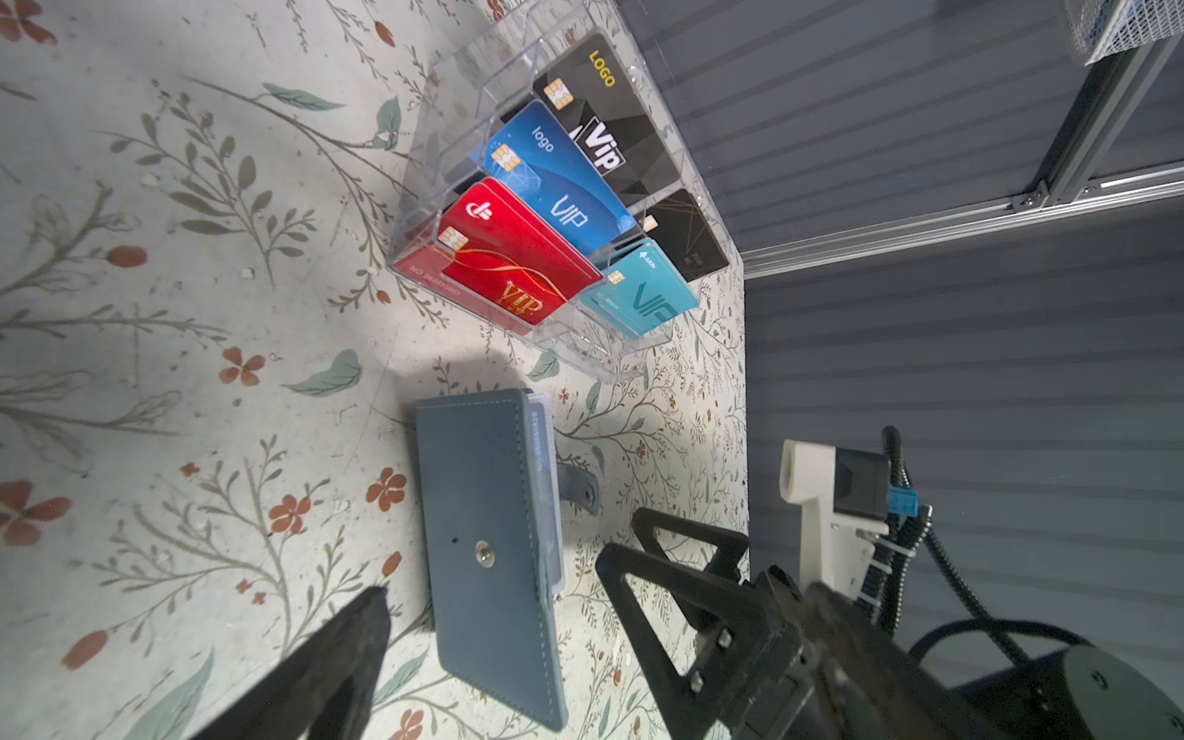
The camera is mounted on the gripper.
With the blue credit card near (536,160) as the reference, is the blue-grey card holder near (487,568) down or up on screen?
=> down
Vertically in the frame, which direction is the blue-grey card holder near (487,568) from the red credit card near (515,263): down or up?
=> down
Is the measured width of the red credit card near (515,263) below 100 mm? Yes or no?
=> yes
